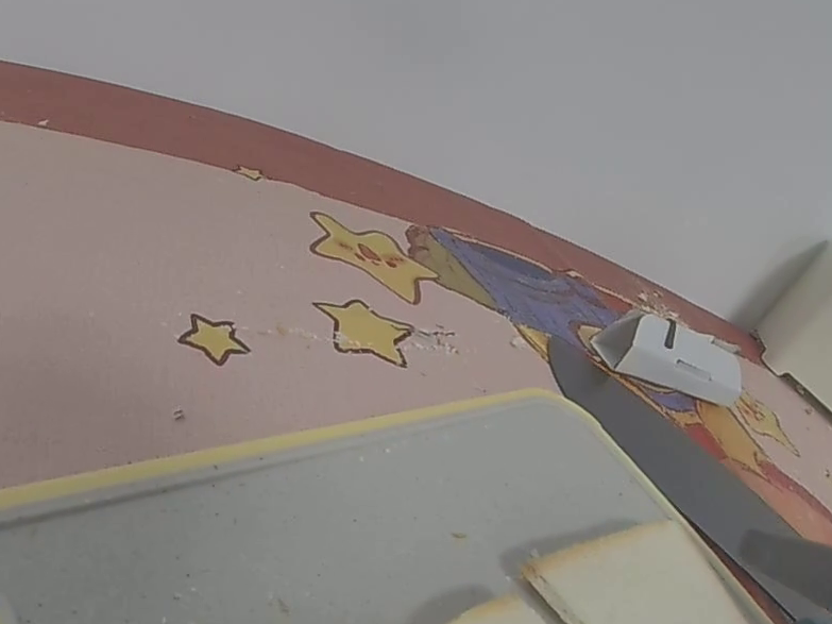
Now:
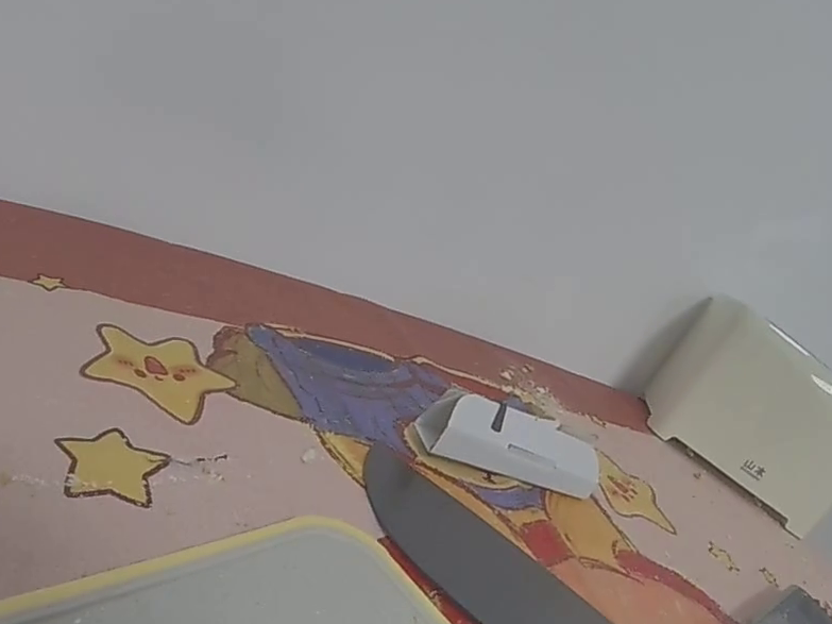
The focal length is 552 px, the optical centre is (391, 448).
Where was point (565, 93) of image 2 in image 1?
[540, 55]
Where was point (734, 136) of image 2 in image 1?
[721, 108]
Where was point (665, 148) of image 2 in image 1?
[647, 118]
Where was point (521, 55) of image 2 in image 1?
[492, 14]
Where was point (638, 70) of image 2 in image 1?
[619, 33]
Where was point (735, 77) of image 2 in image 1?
[723, 45]
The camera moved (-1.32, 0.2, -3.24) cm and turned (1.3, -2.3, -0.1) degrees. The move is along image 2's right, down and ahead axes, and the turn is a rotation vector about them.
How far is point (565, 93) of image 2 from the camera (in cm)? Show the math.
Match in image 1: (540, 55)
Lens distortion: too large to triangulate
Estimated depth ≈ 36.5 cm
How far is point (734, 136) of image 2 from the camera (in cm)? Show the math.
Match in image 1: (721, 108)
Lens distortion: too large to triangulate
Estimated depth ≈ 40.5 cm
